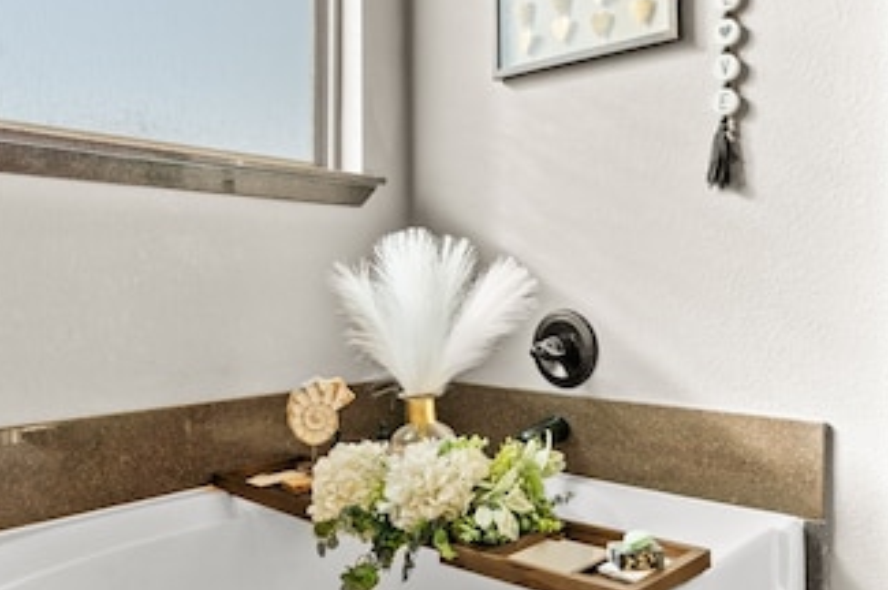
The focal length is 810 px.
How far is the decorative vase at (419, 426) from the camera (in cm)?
160.2
